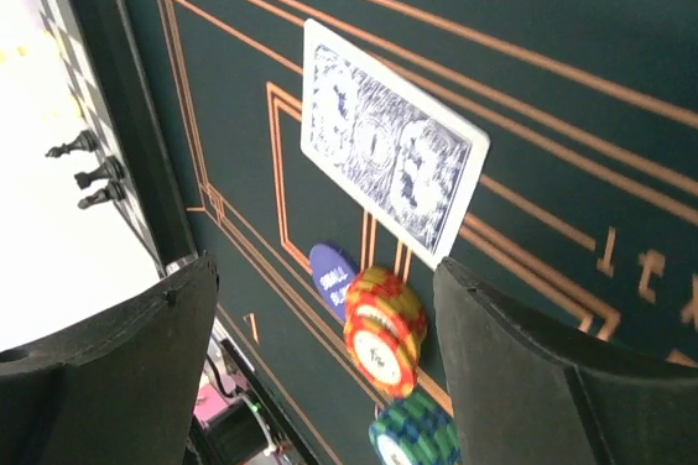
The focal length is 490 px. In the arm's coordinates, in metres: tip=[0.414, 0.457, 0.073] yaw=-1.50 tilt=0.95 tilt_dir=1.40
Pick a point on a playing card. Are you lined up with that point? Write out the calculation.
Playing card: pixel (404, 155)
Going straight down, the gripper lands at: (429, 213)
Gap right in the picture ~ -0.014 m
Gap up in the picture ~ 0.017 m
Picture right, in the arm's axes = (cos(yaw), sin(yaw)) = (cos(-1.50), sin(-1.50)) = (0.071, -0.997)
Picture up, in the arm's axes = (-sin(yaw), cos(yaw)) = (0.997, 0.071)
Move = gap right * picture right + gap up * picture up = -0.014 * (0.071, -0.997) + 0.017 * (0.997, 0.071) = (0.016, 0.015) m
Goal = tip + move = (0.414, 0.457) + (0.016, 0.015) = (0.430, 0.472) m
Distance to move = sqrt(0.016**2 + 0.015**2) = 0.022 m
Lined up (within 0.02 m)? 0.022 >= 0.02, so no
